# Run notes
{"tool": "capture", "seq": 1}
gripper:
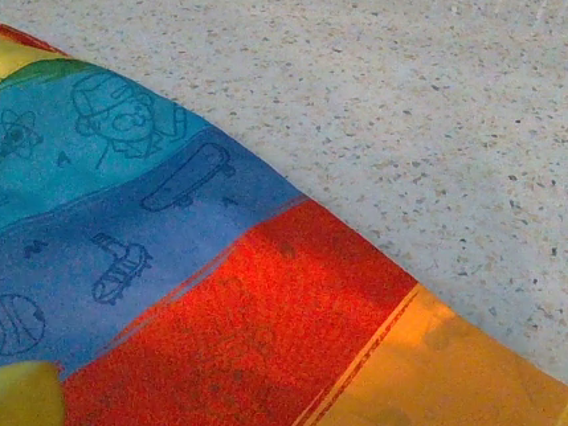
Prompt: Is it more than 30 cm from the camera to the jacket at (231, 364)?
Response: no

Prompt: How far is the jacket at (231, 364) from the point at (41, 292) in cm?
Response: 6.5

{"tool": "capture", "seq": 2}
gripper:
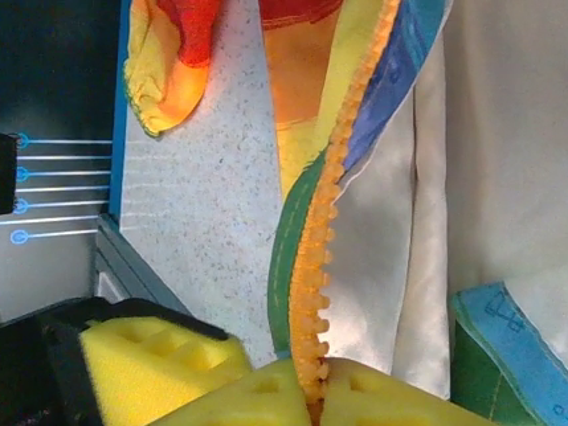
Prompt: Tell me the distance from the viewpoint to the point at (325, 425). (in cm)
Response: 6.8

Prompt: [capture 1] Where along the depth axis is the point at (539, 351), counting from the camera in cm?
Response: 17.2

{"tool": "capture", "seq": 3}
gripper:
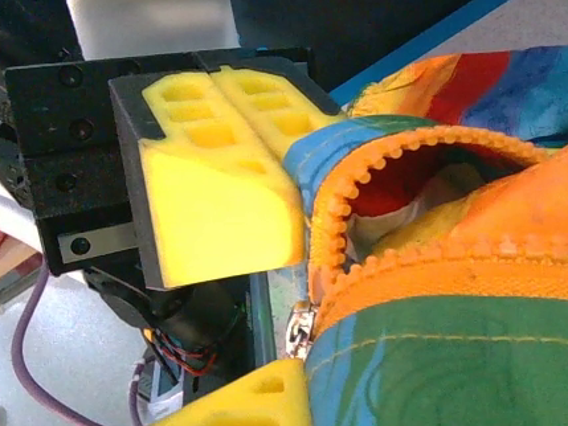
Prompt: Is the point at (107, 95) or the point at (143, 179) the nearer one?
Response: point at (143, 179)

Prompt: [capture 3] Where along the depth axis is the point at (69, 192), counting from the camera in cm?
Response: 15.8

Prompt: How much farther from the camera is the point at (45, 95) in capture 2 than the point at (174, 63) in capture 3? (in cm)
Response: 40.5

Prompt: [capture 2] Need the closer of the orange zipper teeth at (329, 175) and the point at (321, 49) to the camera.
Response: orange zipper teeth at (329, 175)

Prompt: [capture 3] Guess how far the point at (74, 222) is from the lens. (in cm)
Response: 16.3

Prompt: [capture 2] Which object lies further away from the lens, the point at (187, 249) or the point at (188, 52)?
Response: point at (187, 249)

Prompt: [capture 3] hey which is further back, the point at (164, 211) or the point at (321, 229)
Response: point at (164, 211)

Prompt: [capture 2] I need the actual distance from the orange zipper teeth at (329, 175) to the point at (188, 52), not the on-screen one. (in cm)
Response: 31.0

